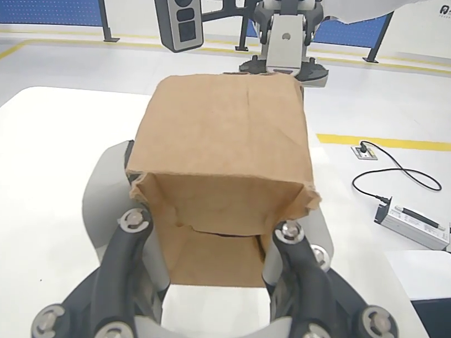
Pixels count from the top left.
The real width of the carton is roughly 7 centimetres.
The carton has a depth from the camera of 11 centimetres.
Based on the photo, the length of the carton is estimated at 10 centimetres.
